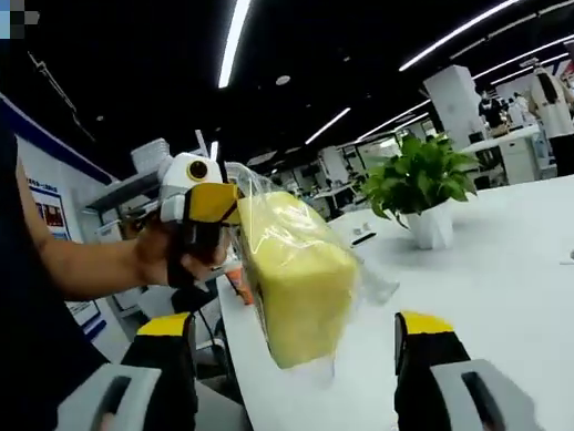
How far back from the lens is pixel (424, 113) in m? Answer: Around 4.93 m.
Which of these is closer to the viewer: pixel (280, 324) or pixel (351, 149)? Answer: Pixel (280, 324).
Please report the distance between the lens and pixel (447, 306). Report lengths in m. Answer: Around 0.34 m.
Pixel (362, 245) is how far from the camera in m? Answer: Around 0.93 m.
How far is pixel (346, 54) from me, looking through this camera in m? Answer: Around 3.00 m.
At what distance from the camera does pixel (426, 53) appear in m? Answer: Around 2.81 m.
